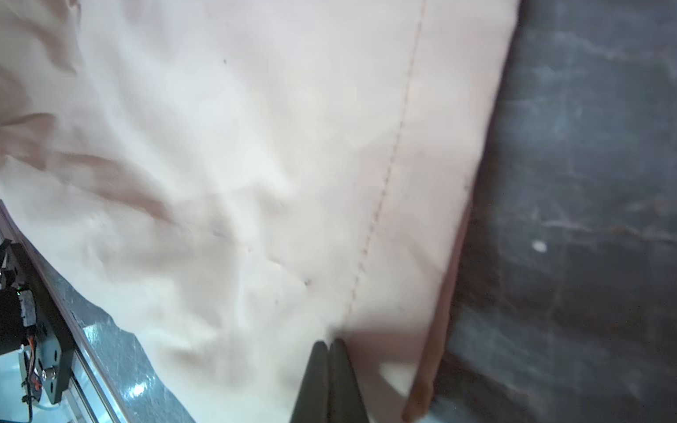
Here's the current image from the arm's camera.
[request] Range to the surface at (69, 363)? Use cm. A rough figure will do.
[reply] roughly 28 cm
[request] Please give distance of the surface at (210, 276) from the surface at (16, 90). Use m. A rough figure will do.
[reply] roughly 0.20 m
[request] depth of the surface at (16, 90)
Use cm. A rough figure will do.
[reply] roughly 19 cm
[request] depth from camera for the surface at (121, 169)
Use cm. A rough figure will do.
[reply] roughly 16 cm
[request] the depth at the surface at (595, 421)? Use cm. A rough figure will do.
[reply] roughly 9 cm
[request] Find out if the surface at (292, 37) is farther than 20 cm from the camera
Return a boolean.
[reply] false
